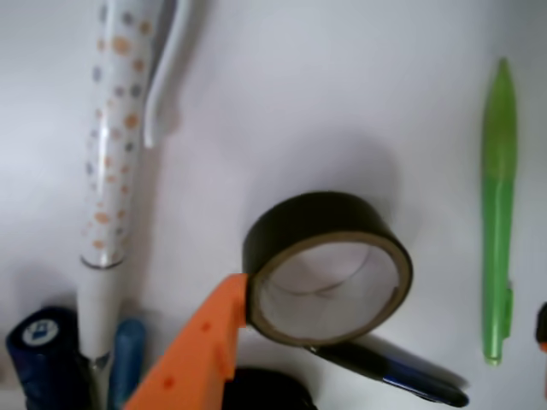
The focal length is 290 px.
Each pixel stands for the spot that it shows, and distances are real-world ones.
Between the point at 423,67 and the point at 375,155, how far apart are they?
0.023m

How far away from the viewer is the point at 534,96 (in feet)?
0.254

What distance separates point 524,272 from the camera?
0.382 ft

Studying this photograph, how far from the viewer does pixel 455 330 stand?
131mm

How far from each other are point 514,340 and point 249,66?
0.576ft

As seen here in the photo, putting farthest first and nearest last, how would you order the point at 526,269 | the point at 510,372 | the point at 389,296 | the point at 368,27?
the point at 510,372, the point at 526,269, the point at 389,296, the point at 368,27

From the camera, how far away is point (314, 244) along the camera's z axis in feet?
0.233

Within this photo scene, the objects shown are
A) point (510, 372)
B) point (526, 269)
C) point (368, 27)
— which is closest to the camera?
point (368, 27)

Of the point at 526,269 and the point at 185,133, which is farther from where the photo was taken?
the point at 526,269

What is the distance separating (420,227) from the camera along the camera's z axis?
3.77 inches

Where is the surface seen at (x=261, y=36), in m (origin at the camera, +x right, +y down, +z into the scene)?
(-0.005, -0.037, 0.062)

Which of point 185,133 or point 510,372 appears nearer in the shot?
point 185,133

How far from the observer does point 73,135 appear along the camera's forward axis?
0.219 ft

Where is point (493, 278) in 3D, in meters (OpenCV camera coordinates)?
(0.078, 0.025, 0.109)

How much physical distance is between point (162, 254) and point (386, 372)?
107mm

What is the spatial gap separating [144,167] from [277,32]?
0.044 m

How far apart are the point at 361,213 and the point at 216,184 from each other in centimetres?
3.9

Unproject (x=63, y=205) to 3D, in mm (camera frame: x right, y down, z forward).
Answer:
(-56, -1, 75)

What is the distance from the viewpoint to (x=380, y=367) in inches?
4.94

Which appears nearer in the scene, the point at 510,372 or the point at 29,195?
the point at 29,195

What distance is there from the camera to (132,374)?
0.338 feet

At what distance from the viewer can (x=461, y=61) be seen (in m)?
0.070

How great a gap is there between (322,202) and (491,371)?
15.9cm
